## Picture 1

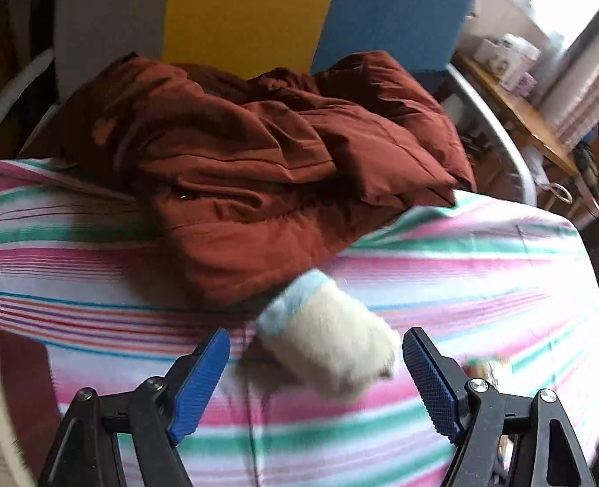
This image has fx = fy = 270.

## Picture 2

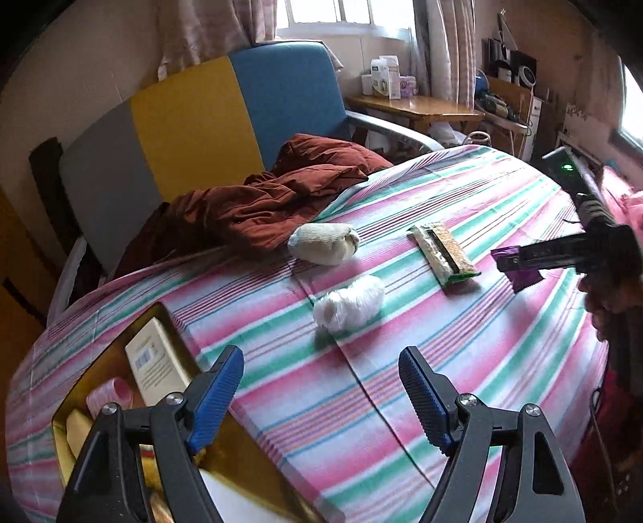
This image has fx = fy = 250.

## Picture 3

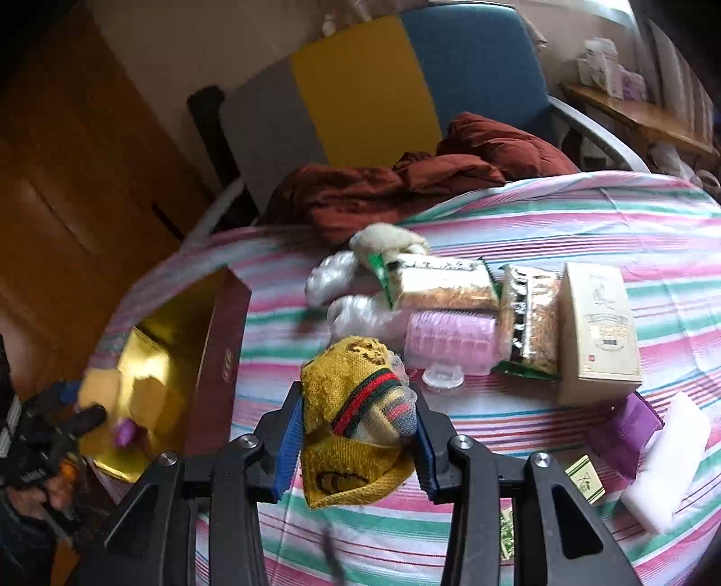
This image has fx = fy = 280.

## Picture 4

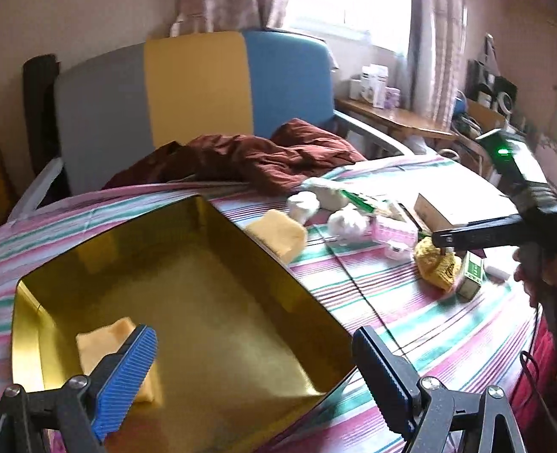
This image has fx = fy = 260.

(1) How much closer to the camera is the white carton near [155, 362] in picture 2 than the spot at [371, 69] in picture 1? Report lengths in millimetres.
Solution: 167 mm
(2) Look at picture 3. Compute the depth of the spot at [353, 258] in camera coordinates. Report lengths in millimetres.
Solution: About 273 mm
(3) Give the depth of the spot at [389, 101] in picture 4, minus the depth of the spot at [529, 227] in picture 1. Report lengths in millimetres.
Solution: 974 mm
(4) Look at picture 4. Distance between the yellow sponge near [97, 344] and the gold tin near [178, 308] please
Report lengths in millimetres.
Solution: About 96 mm
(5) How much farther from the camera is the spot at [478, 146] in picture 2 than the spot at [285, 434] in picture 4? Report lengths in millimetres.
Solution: 359 mm
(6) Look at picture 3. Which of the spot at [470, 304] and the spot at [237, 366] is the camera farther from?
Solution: The spot at [237, 366]
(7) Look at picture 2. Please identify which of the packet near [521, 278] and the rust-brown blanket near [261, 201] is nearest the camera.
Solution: The packet
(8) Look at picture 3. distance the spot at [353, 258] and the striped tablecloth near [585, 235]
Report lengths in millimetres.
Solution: About 261 mm
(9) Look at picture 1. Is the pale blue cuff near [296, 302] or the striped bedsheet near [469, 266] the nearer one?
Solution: The pale blue cuff
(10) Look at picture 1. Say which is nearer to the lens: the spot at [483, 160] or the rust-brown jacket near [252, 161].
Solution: The rust-brown jacket near [252, 161]
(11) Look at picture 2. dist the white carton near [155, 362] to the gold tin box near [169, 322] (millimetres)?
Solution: About 43 mm
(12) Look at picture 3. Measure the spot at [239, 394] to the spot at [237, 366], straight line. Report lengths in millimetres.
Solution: About 35 mm
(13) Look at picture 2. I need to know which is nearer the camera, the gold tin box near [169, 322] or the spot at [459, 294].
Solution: The gold tin box near [169, 322]
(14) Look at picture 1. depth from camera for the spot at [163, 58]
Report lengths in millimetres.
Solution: About 469 mm
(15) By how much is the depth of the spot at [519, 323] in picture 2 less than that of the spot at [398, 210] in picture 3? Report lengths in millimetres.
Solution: 109 mm
